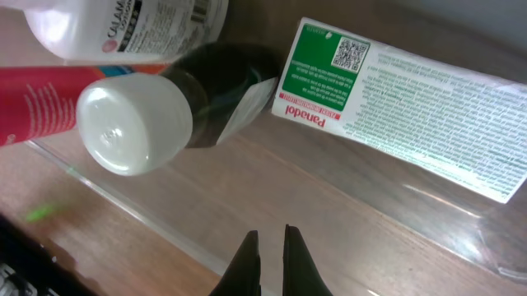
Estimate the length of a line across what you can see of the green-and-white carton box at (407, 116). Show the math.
True size ≈ 4.7 cm
Endpoints: (394, 156), (427, 59)
Size in the image = sqrt((427 - 394)^2 + (156 - 59)^2) = 102 px
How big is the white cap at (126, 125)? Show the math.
True size ≈ 3.6 cm
Endpoints: (82, 138), (189, 107)
Size in the image = sqrt((189 - 82)^2 + (138 - 107)^2) = 111 px
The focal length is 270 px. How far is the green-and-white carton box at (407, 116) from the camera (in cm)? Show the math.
Distance from the camera = focal length * true size / size in the image = 270 * 4.7 / 102 = 12.4 cm
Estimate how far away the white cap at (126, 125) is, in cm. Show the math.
Distance from the camera = focal length * true size / size in the image = 270 * 3.6 / 111 = 8.8 cm
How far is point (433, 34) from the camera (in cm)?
14.2
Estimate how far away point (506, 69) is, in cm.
13.6
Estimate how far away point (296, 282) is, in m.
0.061
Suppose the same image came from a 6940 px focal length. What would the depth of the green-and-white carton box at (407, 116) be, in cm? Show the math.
Distance from the camera = focal length * true size / size in the image = 6940 * 4.7 / 102 = 319.8 cm
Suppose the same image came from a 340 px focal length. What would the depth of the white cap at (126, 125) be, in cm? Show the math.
Distance from the camera = focal length * true size / size in the image = 340 * 3.6 / 111 = 11.0 cm
